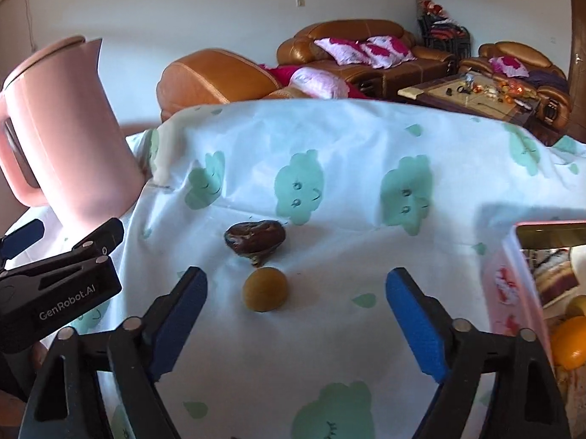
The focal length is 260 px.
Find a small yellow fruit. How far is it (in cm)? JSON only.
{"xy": [266, 289], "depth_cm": 14.5}
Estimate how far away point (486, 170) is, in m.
0.17
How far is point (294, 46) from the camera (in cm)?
212.3
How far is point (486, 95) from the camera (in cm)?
129.4
